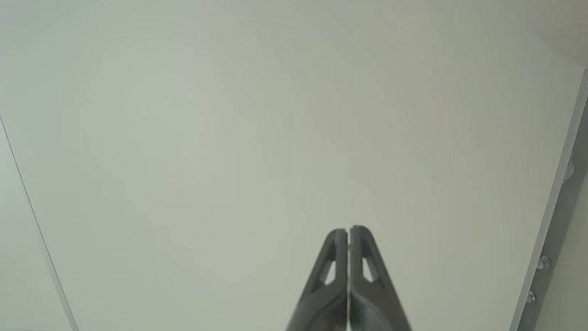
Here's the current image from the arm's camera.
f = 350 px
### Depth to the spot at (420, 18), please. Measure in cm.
It's roughly 63.9 cm from the lens.

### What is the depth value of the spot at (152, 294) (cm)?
Estimated at 87.9 cm.

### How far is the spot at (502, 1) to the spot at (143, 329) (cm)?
I get 109.6 cm.

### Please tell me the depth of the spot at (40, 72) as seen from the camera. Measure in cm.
Around 71.1 cm.

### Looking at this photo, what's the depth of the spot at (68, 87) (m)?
0.722 m from the camera.

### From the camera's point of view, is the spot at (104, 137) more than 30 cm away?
yes

